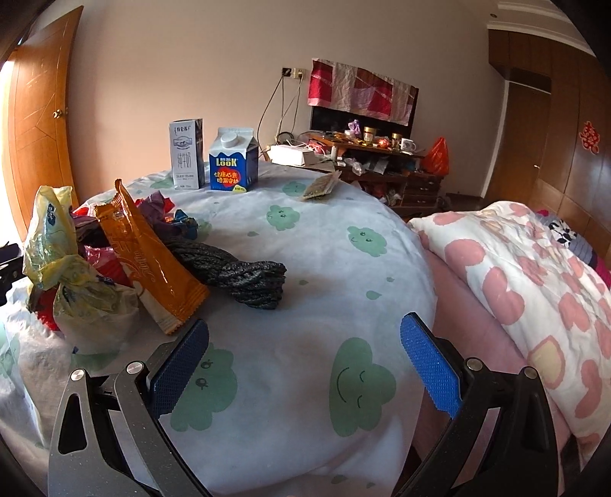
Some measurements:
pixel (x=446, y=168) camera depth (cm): 163.5
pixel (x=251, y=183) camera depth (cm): 40.6
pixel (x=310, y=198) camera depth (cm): 36.0
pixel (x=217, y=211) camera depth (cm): 32.0
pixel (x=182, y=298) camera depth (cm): 15.7
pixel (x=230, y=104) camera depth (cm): 137.9
